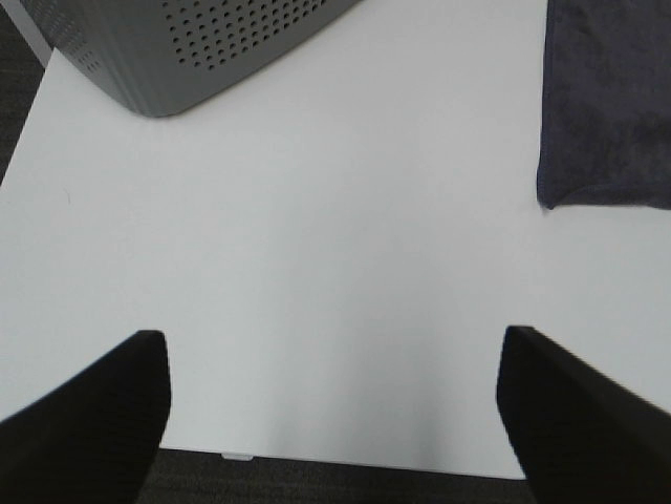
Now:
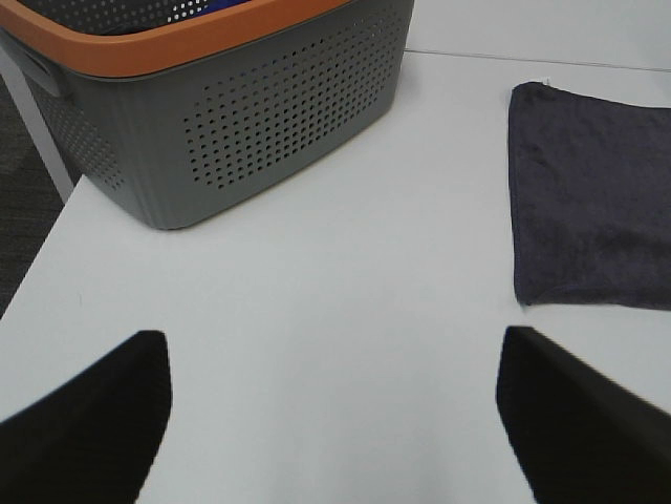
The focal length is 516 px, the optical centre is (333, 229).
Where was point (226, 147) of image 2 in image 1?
[214, 21]
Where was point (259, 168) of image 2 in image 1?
[254, 43]
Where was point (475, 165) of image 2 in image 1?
[506, 34]
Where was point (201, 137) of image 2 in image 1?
[182, 10]
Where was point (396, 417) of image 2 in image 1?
[402, 326]
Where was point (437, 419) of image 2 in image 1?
[443, 328]
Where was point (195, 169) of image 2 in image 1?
[179, 49]
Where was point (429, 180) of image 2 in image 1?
[451, 54]
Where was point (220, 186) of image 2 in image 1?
[210, 67]
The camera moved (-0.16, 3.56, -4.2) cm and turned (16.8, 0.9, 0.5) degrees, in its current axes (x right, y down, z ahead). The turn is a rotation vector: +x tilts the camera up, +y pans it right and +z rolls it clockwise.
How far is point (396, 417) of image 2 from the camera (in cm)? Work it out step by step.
In image 1: (402, 326)
Lens distortion: small
Without the rotation = (402, 326) rotated by (-16.8, -0.9, -0.5) degrees = (402, 496)
Shift in y = 496 - 417 = 79 px
Pixels from centre = 496 - 229 = 267 px
Depth = (focal length × move down - pixels from centre × move ahead) / shift = (516 × 3.56 - 267 × (-4.2)) / 79 = (1836.96 - (-1121.4)) / 79 = 2958.36 / 79 = 37.4 cm
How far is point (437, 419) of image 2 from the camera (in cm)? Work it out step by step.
In image 1: (443, 328)
Lens distortion: small
Without the rotation = (443, 328) rotated by (-16.8, -0.9, -0.5) degrees = (448, 498)
Shift in y = 498 - 419 = 79 px
Pixels from centre = 498 - 229 = 269 px
Depth = (focal length × move down - pixels from centre × move ahead) / shift = (516 × 3.56 - 269 × (-4.2)) / 79 = (1836.96 - (-1129.8)) / 79 = 2966.76 / 79 = 37.6 cm
